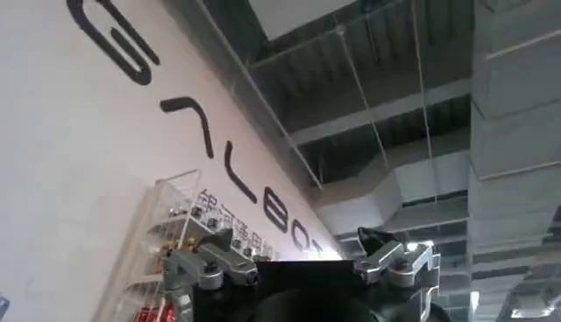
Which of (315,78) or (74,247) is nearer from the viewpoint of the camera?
(74,247)

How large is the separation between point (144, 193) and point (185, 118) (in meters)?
0.369

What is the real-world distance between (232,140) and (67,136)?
2.502 feet

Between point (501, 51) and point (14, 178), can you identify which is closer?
point (14, 178)

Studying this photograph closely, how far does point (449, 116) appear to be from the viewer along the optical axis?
77.45 inches

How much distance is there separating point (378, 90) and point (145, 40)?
52.62 inches

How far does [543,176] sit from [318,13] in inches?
65.01

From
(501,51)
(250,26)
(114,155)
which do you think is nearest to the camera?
(114,155)

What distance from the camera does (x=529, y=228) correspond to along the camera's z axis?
2079 millimetres

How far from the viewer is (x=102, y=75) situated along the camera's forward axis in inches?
30.60

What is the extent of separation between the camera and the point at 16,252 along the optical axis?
512 mm

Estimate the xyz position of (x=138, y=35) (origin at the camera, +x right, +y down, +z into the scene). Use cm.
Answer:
(-45.0, -41.9, 94.7)

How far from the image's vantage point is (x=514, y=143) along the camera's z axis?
1.492 m

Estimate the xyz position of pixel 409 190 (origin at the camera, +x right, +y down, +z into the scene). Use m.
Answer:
(1.068, 0.234, 2.193)

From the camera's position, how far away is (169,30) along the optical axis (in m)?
1.116

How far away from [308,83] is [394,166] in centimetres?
85.5

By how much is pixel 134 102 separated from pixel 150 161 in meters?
0.185

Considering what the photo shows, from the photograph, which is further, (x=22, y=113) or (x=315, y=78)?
(x=315, y=78)

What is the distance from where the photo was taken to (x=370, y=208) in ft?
6.769

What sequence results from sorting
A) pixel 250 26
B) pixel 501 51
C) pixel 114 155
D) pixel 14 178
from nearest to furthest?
pixel 14 178 < pixel 114 155 < pixel 501 51 < pixel 250 26

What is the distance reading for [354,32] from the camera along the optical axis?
1.641 m

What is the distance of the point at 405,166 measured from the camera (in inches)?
79.76

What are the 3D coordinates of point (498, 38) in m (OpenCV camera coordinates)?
(0.864, -0.466, 1.073)
